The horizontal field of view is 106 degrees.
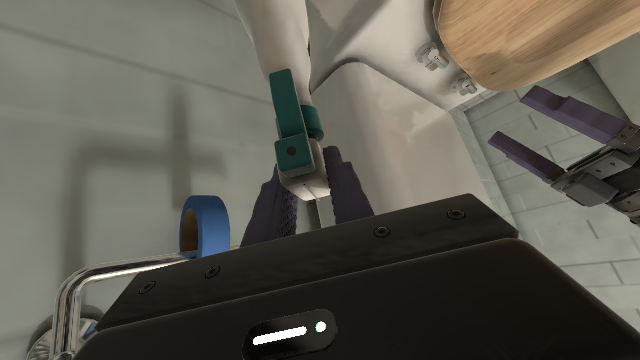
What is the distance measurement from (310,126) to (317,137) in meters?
0.015

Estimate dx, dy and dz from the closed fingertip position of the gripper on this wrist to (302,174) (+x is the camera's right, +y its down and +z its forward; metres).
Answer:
(-0.001, 0.007, -0.062)

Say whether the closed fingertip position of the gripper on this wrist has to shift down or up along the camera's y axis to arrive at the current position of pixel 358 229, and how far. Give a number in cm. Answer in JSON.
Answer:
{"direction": "down", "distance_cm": 2.5}

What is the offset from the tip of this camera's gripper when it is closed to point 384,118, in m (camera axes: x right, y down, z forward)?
(0.099, -0.077, 0.160)

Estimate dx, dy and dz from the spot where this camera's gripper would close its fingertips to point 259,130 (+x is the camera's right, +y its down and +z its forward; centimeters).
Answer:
(-9.8, -7.6, 24.0)

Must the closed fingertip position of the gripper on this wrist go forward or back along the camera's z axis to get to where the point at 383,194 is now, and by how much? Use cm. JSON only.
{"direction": "forward", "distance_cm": 12.1}

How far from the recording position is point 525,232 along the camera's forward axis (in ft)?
4.421

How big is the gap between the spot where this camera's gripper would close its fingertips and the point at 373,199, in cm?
15.5

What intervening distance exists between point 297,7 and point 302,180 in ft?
0.470

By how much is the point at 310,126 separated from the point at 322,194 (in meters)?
0.048

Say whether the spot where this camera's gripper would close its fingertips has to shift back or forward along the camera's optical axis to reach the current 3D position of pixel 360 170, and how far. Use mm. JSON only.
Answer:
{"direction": "forward", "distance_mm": 148}

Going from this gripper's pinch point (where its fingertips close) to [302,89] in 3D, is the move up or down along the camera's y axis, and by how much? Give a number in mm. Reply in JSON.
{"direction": "up", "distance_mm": 55}

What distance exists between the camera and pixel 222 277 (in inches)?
2.68

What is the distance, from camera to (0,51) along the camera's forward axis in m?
0.246

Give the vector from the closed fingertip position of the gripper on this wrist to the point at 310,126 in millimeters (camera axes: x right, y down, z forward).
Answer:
(1, -26, -22)

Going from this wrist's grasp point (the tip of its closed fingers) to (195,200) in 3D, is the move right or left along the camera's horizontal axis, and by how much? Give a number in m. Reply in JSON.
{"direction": "left", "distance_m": 0.106}

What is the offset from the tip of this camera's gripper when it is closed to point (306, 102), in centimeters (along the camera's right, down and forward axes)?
(-0.2, -4.5, -1.2)

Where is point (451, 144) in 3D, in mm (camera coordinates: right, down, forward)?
(276, -75, 511)

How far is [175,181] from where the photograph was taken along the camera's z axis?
30.7 centimetres

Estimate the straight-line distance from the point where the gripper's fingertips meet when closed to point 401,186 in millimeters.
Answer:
165
